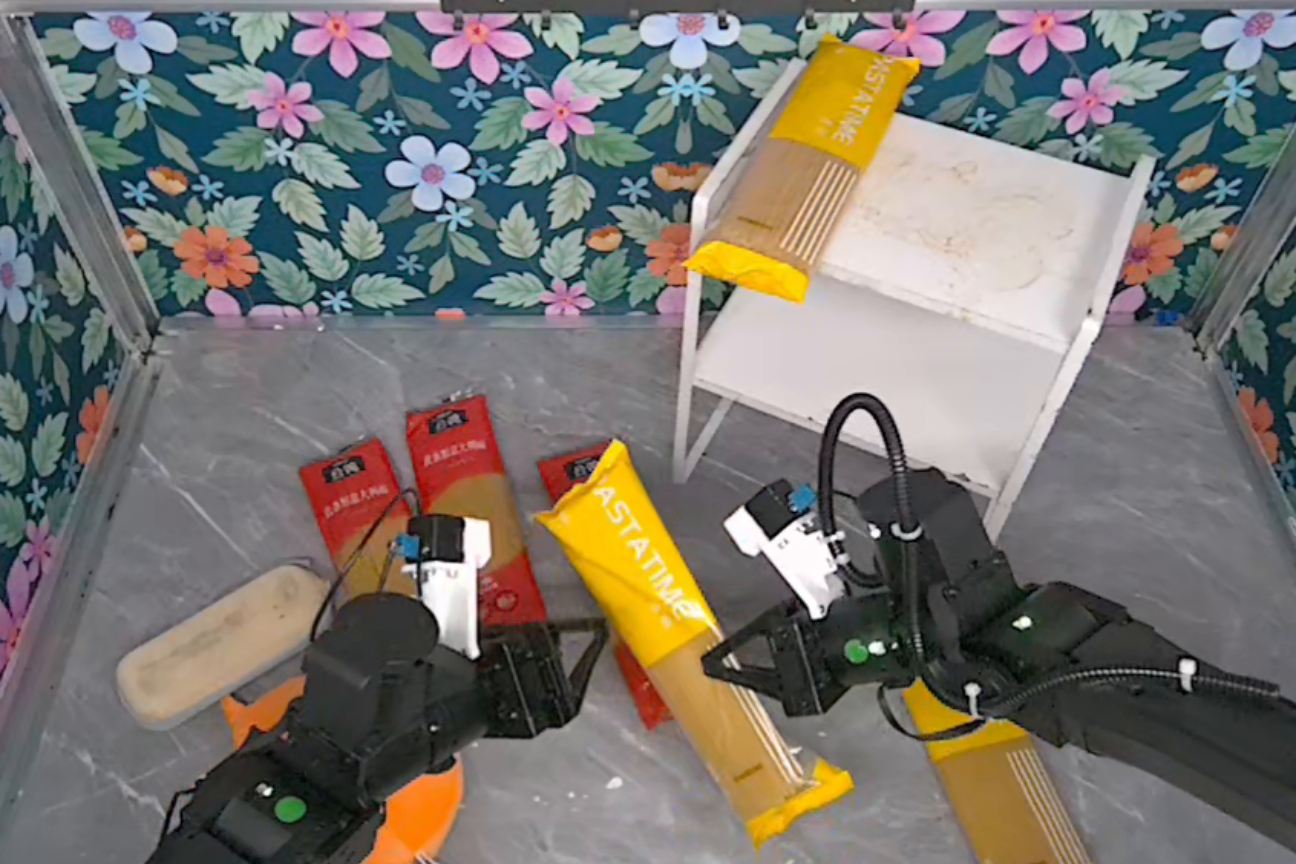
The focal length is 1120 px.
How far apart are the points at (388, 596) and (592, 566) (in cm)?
23.2
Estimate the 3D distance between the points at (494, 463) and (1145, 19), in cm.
71.6
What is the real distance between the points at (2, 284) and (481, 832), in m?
0.661
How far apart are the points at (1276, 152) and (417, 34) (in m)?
0.829
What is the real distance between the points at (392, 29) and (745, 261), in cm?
43.4
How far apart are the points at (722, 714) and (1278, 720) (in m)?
0.369
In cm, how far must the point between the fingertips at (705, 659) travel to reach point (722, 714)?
4.0
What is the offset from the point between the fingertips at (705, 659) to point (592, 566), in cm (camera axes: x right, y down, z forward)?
-8.2, -6.3, 3.1
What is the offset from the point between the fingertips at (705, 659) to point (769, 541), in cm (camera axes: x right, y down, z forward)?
3.9, -9.0, -5.6
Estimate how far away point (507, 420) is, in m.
1.151
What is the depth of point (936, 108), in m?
1.065
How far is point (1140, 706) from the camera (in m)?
0.558
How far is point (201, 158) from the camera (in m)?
1.112
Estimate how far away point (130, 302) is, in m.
1.226
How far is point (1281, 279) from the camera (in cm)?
115.2
